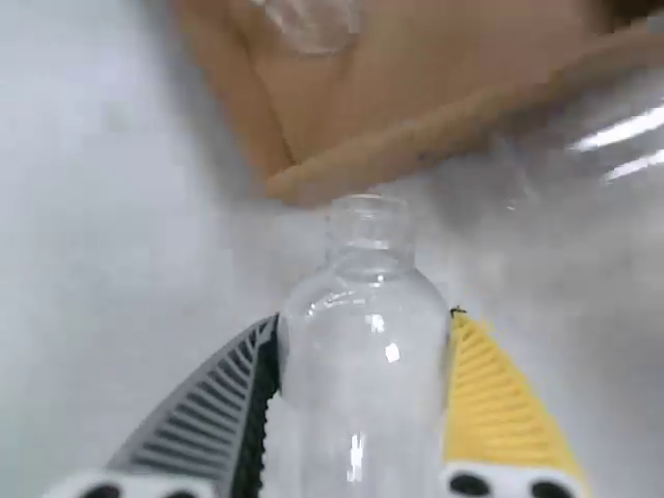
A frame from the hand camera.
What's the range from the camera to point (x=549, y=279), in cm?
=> The camera is 17.5 cm from point (x=549, y=279).
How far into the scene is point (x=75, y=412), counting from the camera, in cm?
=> Approximately 21.0 cm.
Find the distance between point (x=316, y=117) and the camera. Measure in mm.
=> Approximately 190 mm.
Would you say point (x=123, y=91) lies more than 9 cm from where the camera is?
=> yes
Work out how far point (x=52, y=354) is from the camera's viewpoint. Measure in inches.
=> It's 8.4 in away.
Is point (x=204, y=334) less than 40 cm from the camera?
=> yes
